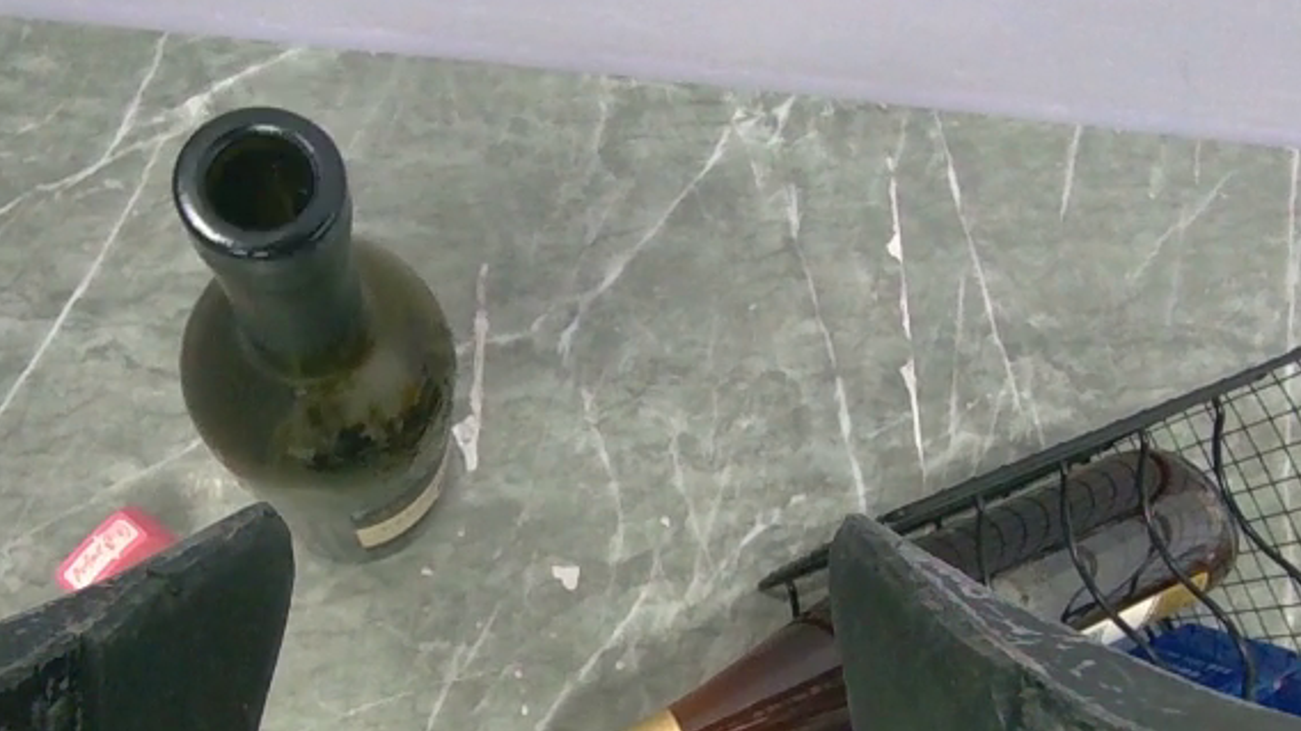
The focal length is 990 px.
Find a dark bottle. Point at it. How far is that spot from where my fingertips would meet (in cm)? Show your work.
Where the fingertips would meet: at (556, 528), depth ≈ 14.9 cm
Dark bottle: at (319, 360), depth ≈ 23.5 cm
Ahead = object depth − fingertip depth = 23.5 − 14.9 = 8.6 cm
Right of the fingertips ≈ -6.0 cm
Down from the fingertips ≈ -3.0 cm
Distance = √(ahead² + right² + down²) = √(8.6² + (-6.0)² + (-3.0)²) = 10.9 cm
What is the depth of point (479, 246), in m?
0.49
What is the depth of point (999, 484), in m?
0.45
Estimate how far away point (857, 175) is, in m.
0.54
